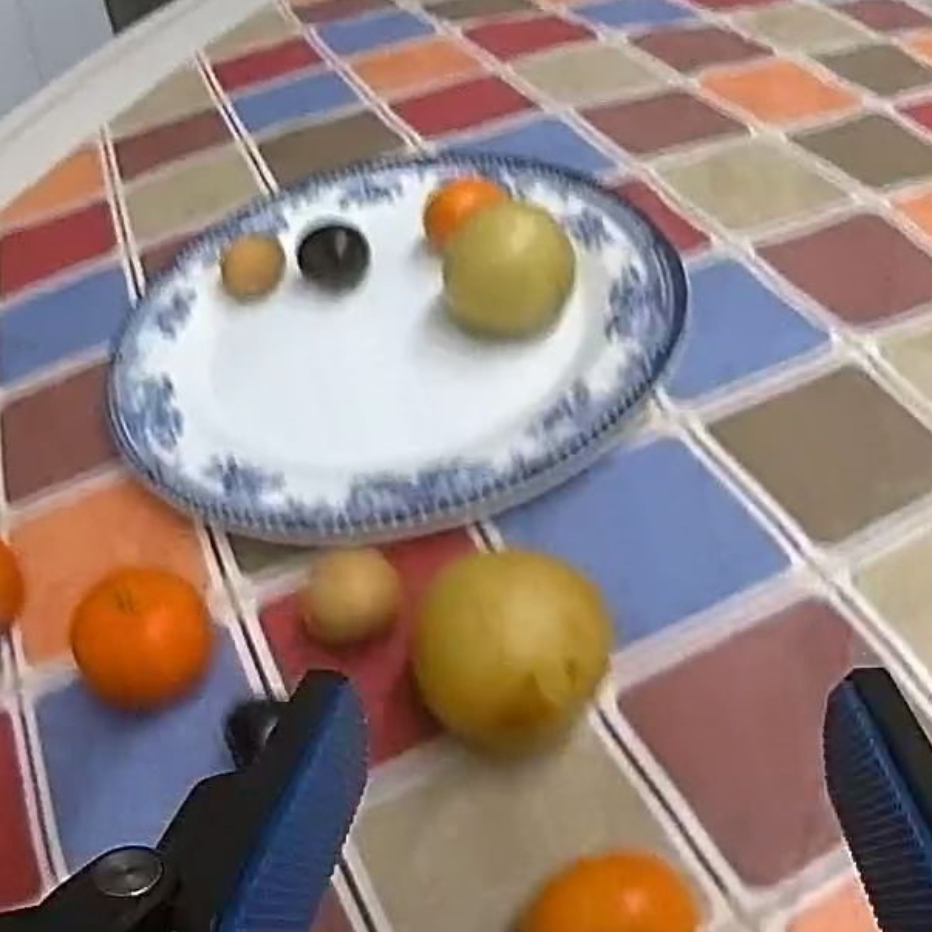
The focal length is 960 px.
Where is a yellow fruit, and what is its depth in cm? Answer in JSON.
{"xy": [353, 591], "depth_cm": 24.1}
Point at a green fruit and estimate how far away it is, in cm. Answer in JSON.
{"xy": [507, 632], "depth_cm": 20.7}
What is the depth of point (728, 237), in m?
0.386
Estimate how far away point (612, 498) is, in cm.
28.9
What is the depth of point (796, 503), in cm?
28.6
